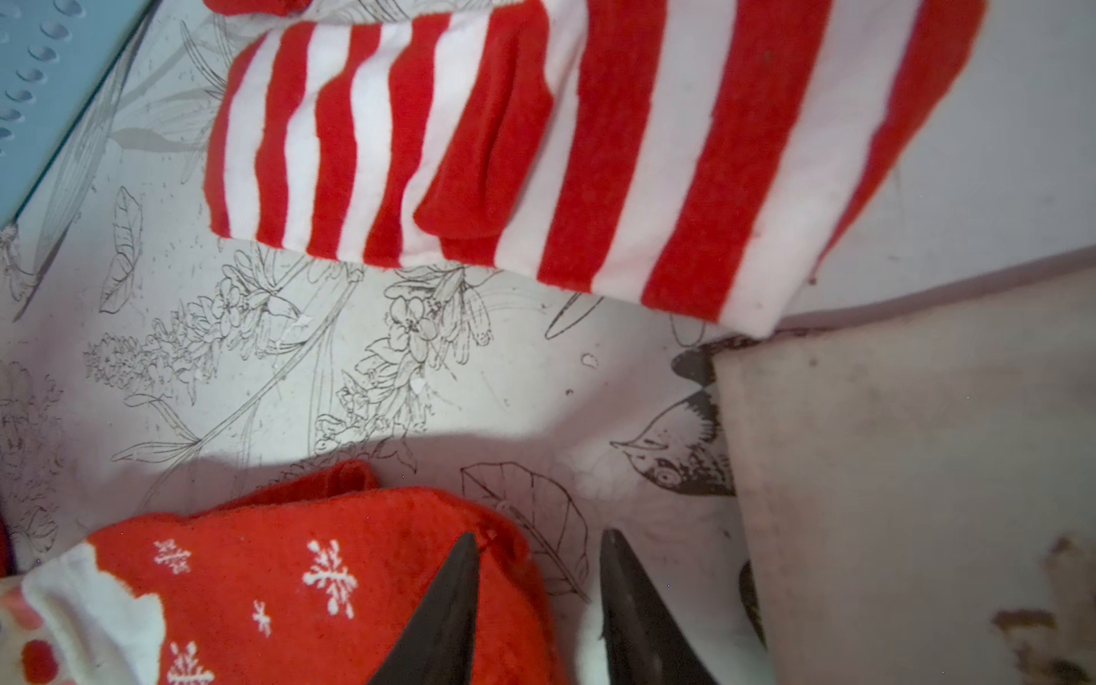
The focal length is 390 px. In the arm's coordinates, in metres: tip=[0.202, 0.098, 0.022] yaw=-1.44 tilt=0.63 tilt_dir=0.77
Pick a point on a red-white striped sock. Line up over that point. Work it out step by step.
Red-white striped sock: at (641, 150)
Where the gripper would land: (563, 528)
Gap right in the picture ≈ 0.024 m
Gap up in the picture ≈ 0.091 m
Picture right, in the arm's axes = (cos(yaw), sin(yaw)) = (cos(-1.44), sin(-1.44)) = (0.130, -0.991)
Picture up, in the arm's axes = (-sin(yaw), cos(yaw)) = (0.991, 0.130)
Move = gap right × picture right + gap up × picture up = 0.024 × (0.130, -0.991) + 0.091 × (0.991, 0.130) = (0.093, -0.012) m
Goal = tip + move = (0.202, 0.098) + (0.093, -0.012) = (0.295, 0.086) m
Distance to move = √(0.093² + (-0.012)²) = 0.094 m
Already lined up (within 0.02 m)? 0.094 ≥ 0.02, so no
